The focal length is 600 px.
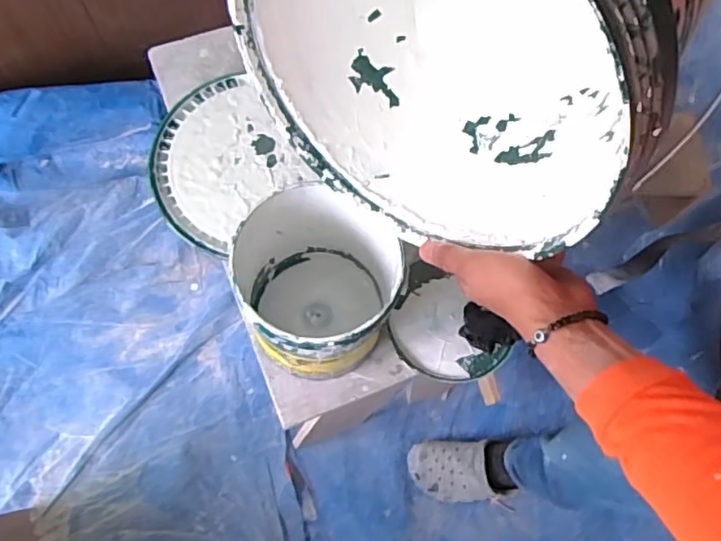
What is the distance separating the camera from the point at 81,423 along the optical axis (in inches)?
47.33

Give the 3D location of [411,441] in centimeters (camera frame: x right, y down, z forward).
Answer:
(10.4, 34.9, 122.0)

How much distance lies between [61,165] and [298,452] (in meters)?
0.81

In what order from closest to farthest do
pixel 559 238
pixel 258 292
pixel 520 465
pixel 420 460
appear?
pixel 559 238 < pixel 258 292 < pixel 520 465 < pixel 420 460

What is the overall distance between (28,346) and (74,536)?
1.261 ft

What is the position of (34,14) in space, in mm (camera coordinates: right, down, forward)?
(-640, -503, 1175)

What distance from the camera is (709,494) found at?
1.047ft

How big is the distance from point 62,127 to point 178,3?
0.38 metres

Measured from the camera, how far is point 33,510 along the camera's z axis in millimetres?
1133

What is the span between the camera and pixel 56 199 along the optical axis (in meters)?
1.33

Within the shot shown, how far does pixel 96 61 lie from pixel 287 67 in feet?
3.45

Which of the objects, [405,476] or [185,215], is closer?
[185,215]

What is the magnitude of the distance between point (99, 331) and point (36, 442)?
24.4cm

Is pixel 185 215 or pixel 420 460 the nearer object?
pixel 185 215

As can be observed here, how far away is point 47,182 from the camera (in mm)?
1321

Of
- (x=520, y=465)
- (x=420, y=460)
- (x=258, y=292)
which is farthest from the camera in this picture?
(x=420, y=460)

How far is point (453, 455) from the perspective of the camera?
45.99 inches

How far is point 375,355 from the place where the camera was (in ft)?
2.47

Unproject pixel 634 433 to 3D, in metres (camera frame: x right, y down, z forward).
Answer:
(0.165, 0.098, 0.360)

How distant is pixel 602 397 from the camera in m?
0.38

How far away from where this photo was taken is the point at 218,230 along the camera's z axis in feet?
2.58

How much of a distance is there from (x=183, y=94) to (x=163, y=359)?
608 mm
